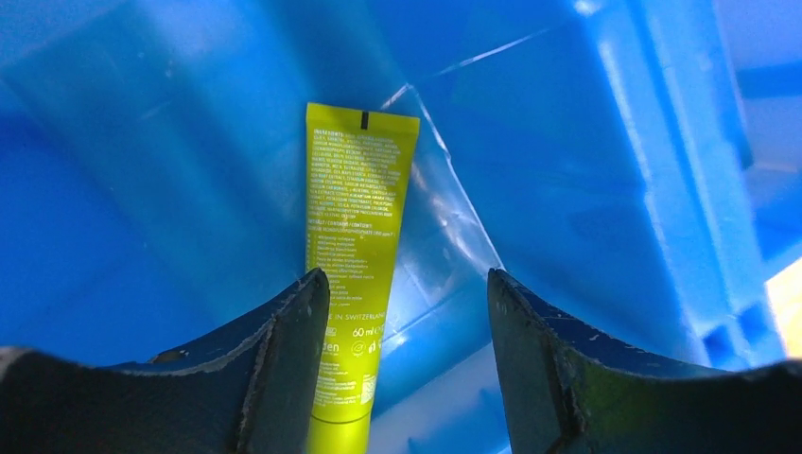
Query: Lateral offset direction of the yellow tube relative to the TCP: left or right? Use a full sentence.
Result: The side of the gripper that the yellow tube is on is the left.
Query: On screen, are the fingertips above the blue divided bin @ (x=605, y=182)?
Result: No.
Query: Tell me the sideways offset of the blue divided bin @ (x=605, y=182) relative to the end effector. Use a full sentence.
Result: The side offset from the fingertips to the blue divided bin works out to 0.043 m to the right.
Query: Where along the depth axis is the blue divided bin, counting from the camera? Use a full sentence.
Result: Along the camera's viewing axis, the blue divided bin is 0.088 m out.
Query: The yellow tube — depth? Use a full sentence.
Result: Looking through the camera, the yellow tube is about 0.162 m away.
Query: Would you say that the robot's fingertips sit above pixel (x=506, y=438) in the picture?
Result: Yes.
